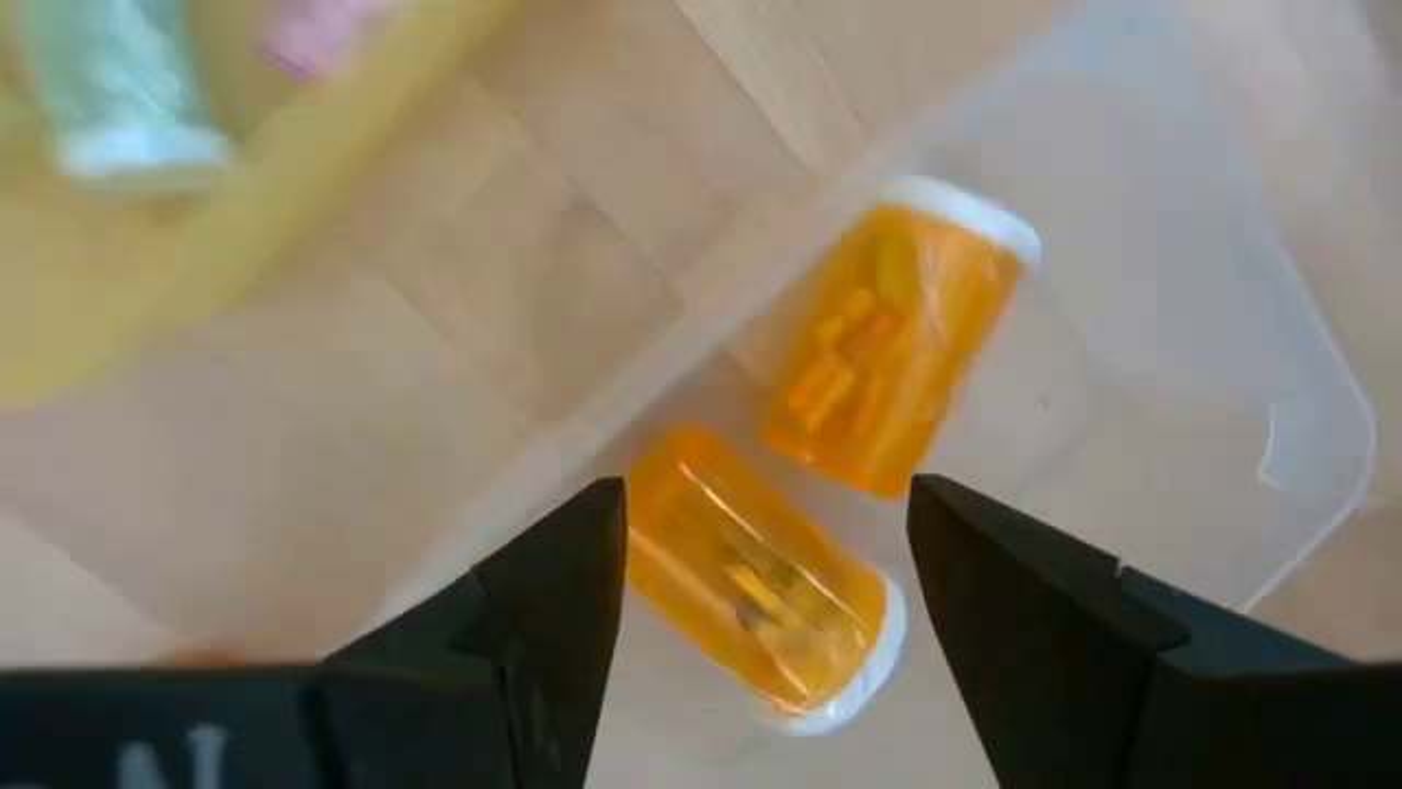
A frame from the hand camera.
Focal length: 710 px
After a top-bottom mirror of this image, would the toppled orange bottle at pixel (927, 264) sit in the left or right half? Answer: right
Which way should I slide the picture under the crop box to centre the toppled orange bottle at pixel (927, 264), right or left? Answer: left
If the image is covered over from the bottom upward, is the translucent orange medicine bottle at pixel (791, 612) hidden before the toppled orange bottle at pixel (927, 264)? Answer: yes
